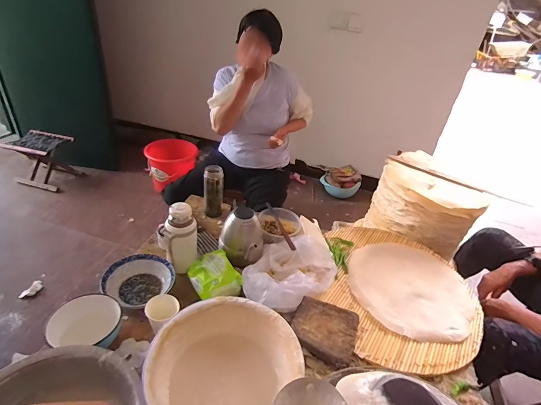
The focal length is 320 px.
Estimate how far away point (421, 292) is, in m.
0.883
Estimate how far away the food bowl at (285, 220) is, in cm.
100.6
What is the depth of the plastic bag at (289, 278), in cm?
83.7
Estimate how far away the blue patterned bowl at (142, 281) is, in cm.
79.1
